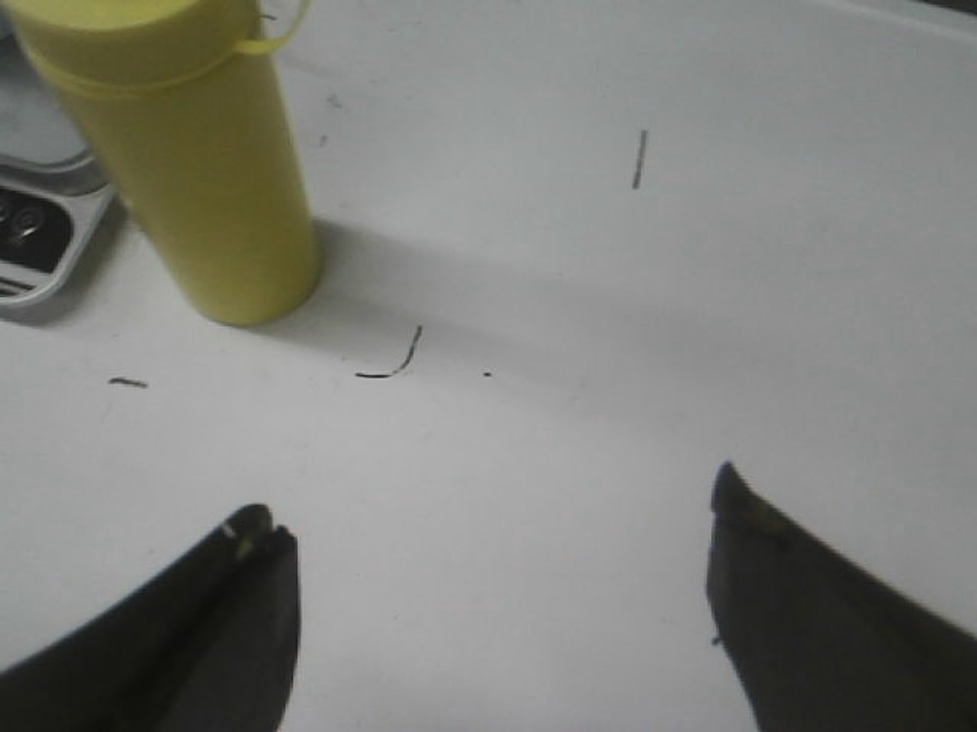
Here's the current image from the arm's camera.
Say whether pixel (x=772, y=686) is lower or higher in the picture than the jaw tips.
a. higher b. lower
b
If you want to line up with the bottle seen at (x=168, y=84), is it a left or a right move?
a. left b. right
a
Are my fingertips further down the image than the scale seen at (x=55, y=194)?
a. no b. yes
b
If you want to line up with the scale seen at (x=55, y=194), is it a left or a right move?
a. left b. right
a
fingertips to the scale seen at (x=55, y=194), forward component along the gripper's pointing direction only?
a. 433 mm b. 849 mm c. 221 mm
c
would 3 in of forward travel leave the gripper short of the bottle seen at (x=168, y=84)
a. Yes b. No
a
